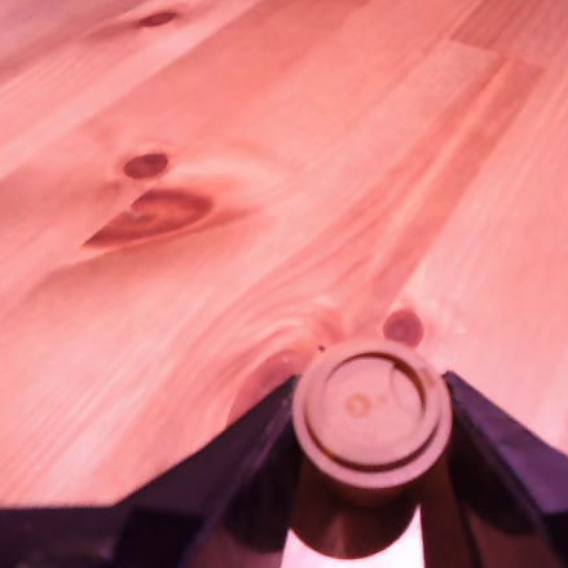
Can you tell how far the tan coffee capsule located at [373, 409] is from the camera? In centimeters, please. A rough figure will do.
The range from the camera to the tan coffee capsule located at [373, 409] is 11 cm.

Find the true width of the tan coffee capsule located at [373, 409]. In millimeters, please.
The tan coffee capsule located at [373, 409] is roughly 27 mm across.

